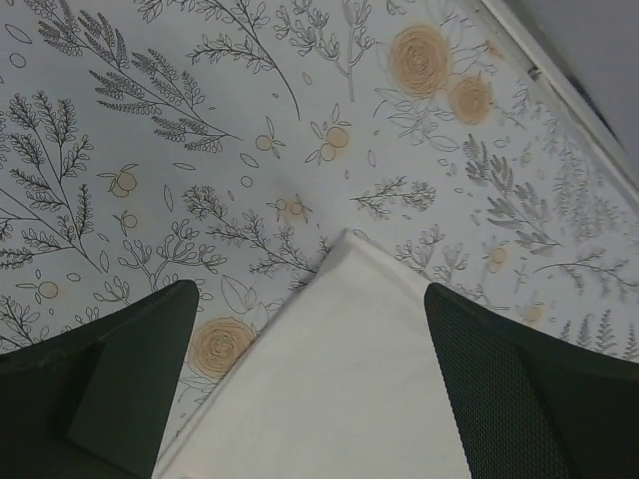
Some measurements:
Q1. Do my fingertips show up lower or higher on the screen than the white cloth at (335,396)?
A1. higher

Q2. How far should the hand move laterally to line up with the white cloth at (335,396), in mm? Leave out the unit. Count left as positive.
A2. -17

